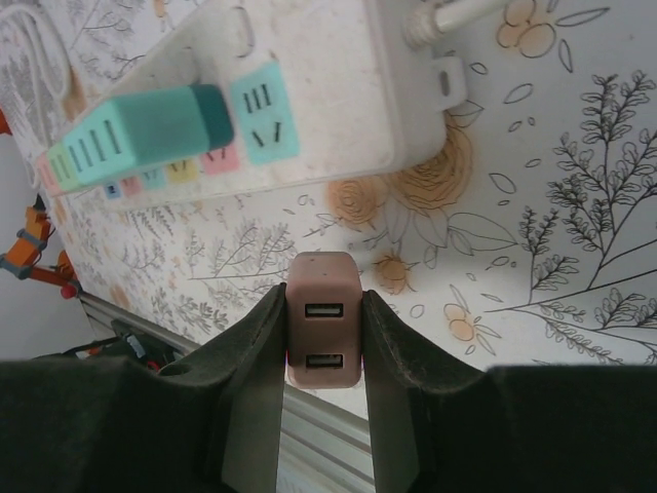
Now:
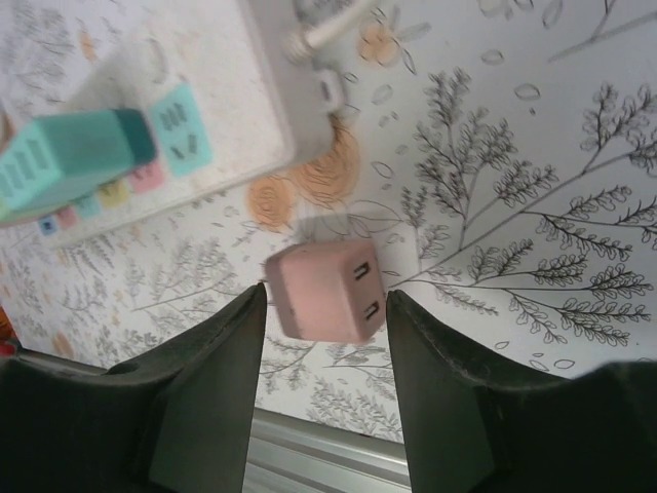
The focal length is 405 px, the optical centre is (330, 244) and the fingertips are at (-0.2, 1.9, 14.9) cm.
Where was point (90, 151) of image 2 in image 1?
[166, 135]
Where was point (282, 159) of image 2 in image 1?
[389, 166]
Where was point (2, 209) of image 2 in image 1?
[72, 181]
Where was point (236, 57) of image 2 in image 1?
[345, 39]
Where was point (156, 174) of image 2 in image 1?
[231, 157]
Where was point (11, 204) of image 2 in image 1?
[81, 179]
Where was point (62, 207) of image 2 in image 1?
[127, 177]
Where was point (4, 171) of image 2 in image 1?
[75, 145]
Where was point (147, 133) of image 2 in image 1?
[225, 112]
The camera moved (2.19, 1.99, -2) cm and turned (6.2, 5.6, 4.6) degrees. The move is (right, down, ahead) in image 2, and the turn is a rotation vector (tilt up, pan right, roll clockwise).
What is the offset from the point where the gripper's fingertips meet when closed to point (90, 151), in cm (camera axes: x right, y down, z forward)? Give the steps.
Same point in image 1: (166, 135)
Lens distortion: small
Corrected for the turn = (166, 135) rotated by (-6.2, -5.6, -4.6) degrees = (115, 192)
Parallax in y = 192 − 151 = 41 px
Pixels from centre = 192 − 244 = -52 px
Depth = (focal length × move down − pixels from centre × move ahead) / parallax = (405 × 1.99 − (-52) × (-2)) / 41 = (805.95 − 104) / 41 = 701.95 / 41 = 17.1 cm
Right of the camera = (x − centre x) × depth / focal length = (90 − 330) × 17.1 / 405 = -10.1 cm
Down from the camera = (y − centre y) × depth / focal length = (151 − 244) × 17.1 / 405 = -3.9 cm
From the fingertips = (right, down, depth) − fingertips = (-10.1, -3.9, 17.1) − (-0.2, 1.9, 14.9) = (-9.9, -5.8, 2.2) cm
Is that point where the fingertips would close? no
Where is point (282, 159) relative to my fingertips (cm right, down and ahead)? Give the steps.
Same point in image 1: (389, 166)
Lens distortion: small
Corrected for the turn = (389, 166) rotated by (-6.2, -5.6, -4.6) degrees = (344, 208)
Parallax in x = 344 − 282 = 62 px
Pixels from centre = 344 − 330 = 14 px
Depth = (focal length × move right − pixels from centre × move ahead) / parallax = (405 × 2.19 − 14 × (-2)) / 62 = (886.95 − (-28)) / 62 = 914.95 / 62 = 14.8 cm
Right of the camera = (x − centre x) × depth / focal length = (282 − 330) × 14.8 / 405 = -1.8 cm
Down from the camera = (y − centre y) × depth / focal length = (159 − 244) × 14.8 / 405 = -3.1 cm
From the fingertips = (right, down, depth) − fingertips = (-1.8, -3.1, 14.8) − (-0.2, 1.9, 14.9) = (-1.6, -5.0, -0.1) cm
Is that point where the fingertips would close? no
